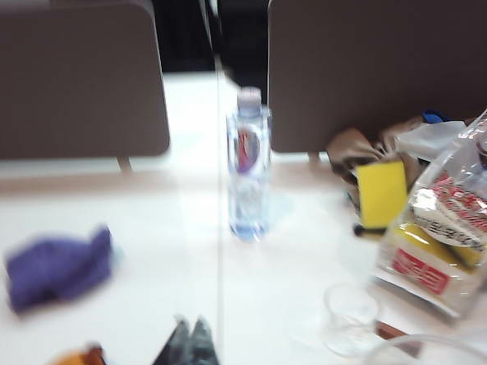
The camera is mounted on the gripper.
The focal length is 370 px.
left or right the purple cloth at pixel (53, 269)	left
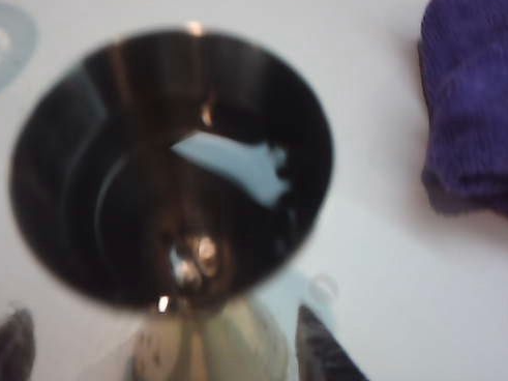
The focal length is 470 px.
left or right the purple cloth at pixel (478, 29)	right
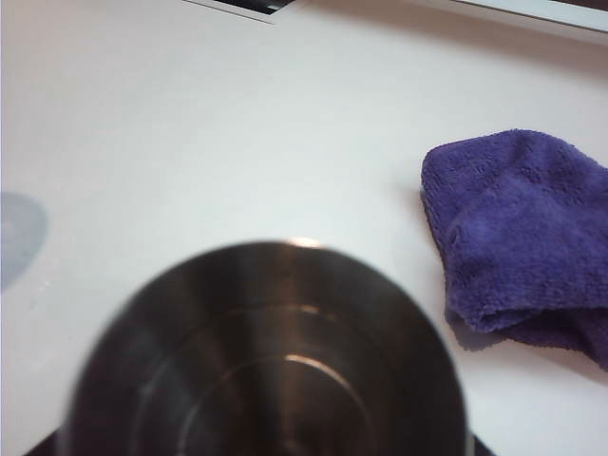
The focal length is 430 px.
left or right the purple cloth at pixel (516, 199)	right
